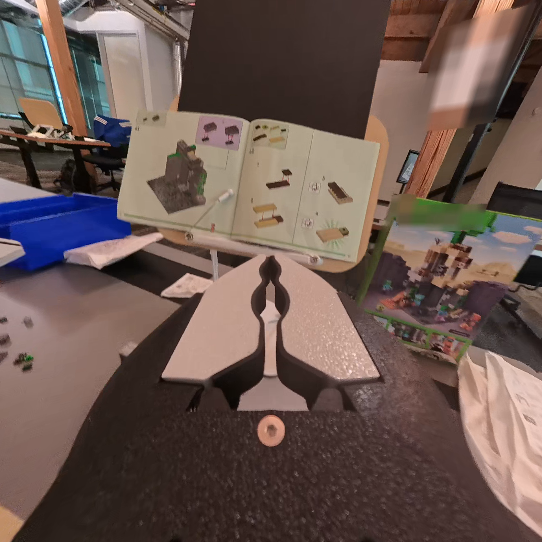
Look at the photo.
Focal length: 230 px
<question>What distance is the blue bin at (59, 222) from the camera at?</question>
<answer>~49.9 centimetres</answer>
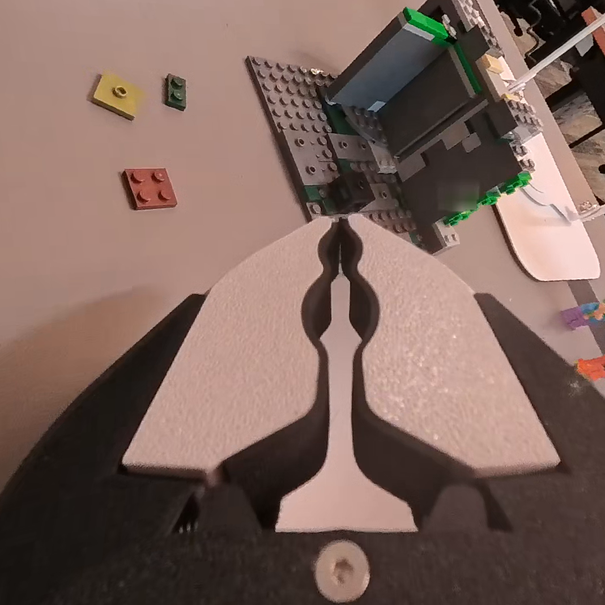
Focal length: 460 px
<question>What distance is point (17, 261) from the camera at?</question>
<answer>~14.8 centimetres</answer>
